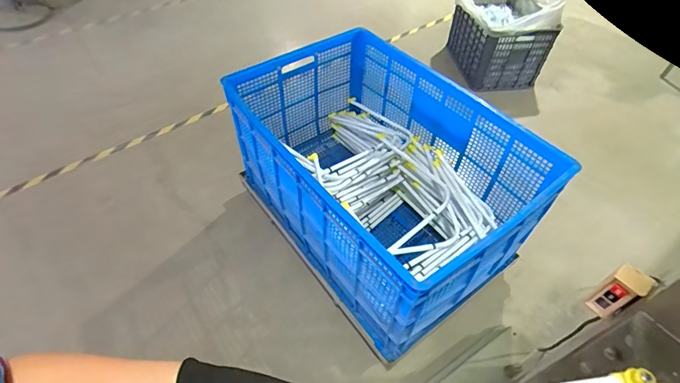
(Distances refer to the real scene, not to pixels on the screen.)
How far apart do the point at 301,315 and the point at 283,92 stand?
0.892 m

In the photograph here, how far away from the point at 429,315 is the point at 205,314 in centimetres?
90.6

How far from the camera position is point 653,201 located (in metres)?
1.723

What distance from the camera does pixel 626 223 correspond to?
1739 millimetres

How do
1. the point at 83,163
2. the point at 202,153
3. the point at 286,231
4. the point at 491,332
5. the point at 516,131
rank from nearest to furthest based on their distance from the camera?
the point at 516,131 < the point at 491,332 < the point at 286,231 < the point at 83,163 < the point at 202,153

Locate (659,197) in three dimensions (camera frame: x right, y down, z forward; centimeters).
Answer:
(142.6, 2.5, 171.1)

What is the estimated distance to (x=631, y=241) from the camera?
66.31 inches

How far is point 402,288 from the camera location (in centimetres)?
94.3

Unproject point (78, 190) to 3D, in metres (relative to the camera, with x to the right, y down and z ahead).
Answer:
(-1.255, -0.005, 1.804)

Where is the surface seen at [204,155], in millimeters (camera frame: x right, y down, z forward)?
(-785, -209, 2184)

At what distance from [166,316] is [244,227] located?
46.3cm

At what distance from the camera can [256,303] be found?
5.122ft

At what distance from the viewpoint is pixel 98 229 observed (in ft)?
6.265

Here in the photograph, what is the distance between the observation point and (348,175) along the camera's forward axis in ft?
4.774

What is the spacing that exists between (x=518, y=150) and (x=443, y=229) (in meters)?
0.422

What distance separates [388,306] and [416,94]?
87.9 centimetres

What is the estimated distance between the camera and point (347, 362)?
4.340 ft

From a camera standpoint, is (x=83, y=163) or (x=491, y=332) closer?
(x=491, y=332)

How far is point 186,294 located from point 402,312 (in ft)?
3.128

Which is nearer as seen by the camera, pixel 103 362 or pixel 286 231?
pixel 103 362

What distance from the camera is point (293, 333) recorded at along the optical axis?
1.403 metres

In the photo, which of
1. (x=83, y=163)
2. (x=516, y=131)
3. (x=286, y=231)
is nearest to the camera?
(x=516, y=131)
